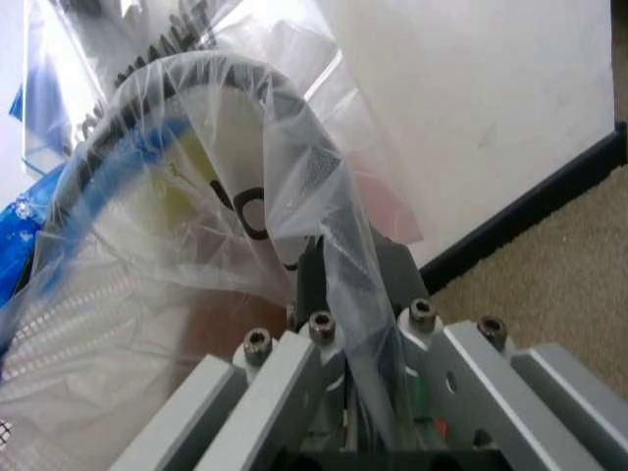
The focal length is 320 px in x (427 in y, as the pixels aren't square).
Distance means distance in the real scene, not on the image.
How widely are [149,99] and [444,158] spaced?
1.334 ft

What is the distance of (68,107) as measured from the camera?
13.26 inches

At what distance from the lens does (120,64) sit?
32.8 cm

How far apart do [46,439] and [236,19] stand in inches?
10.63

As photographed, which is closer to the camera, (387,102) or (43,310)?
(43,310)

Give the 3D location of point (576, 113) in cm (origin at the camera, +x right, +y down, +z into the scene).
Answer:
(37.9, -13.3, 44.5)

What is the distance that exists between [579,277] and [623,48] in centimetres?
39.2

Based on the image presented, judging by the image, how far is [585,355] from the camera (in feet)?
1.263

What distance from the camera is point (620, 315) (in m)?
0.386

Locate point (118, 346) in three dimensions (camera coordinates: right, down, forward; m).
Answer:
(-0.112, 0.047, 0.185)

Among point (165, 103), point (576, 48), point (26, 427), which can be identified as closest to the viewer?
point (165, 103)

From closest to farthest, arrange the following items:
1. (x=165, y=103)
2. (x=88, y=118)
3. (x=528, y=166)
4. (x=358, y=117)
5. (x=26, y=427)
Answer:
(x=165, y=103) → (x=26, y=427) → (x=358, y=117) → (x=88, y=118) → (x=528, y=166)

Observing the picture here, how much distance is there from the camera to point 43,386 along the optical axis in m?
0.175

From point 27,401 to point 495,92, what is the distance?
51.7 centimetres

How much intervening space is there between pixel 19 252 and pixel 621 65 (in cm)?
85.2

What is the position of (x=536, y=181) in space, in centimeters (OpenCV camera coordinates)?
(34.8, -6.6, 48.3)

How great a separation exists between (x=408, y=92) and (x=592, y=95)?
26.8 centimetres

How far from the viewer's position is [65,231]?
177 millimetres

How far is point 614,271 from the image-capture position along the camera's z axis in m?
0.414

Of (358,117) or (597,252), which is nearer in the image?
(358,117)

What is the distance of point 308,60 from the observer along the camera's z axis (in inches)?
11.25

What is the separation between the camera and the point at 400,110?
0.417 m

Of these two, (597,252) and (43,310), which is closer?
(43,310)
